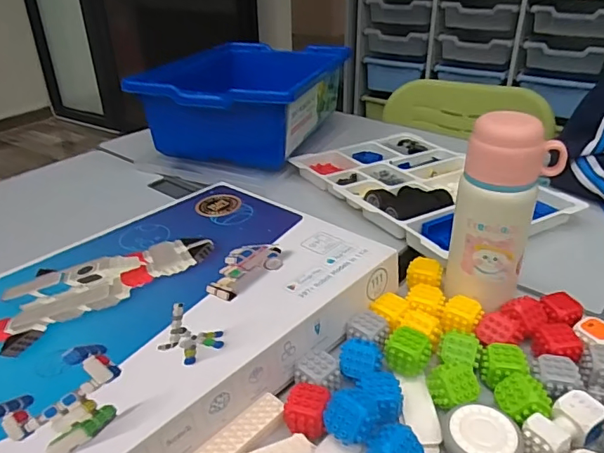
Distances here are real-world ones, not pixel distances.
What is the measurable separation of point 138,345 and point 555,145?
40.6 cm

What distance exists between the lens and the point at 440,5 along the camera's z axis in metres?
2.108

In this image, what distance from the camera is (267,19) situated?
211.0 centimetres

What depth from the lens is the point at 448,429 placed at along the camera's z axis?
39.2 centimetres

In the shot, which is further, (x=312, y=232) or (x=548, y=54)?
(x=548, y=54)

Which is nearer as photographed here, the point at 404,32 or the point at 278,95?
the point at 278,95

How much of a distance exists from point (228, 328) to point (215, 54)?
730 millimetres

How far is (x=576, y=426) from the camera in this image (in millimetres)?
387

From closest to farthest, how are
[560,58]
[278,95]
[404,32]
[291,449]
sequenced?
[291,449] → [278,95] → [560,58] → [404,32]

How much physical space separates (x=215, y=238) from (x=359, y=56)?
2011 millimetres

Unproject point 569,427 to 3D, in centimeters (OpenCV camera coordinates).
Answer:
(20.8, 15.6, 39.0)

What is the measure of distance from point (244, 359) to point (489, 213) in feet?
0.852

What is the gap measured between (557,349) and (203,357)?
31.5cm

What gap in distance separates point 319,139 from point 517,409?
73.4 cm

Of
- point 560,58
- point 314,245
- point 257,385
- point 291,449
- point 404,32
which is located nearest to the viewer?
point 291,449

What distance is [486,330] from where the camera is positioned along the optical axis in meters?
0.479

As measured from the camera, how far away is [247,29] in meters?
2.132

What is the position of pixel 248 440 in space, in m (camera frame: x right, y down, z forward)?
(-0.041, 0.167, 0.393)

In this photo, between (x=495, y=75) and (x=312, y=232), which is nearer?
(x=312, y=232)

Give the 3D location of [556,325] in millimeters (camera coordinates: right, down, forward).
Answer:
(244, 94, 481)

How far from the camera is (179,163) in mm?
902

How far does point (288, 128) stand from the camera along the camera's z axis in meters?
0.823

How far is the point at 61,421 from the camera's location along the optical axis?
0.364m
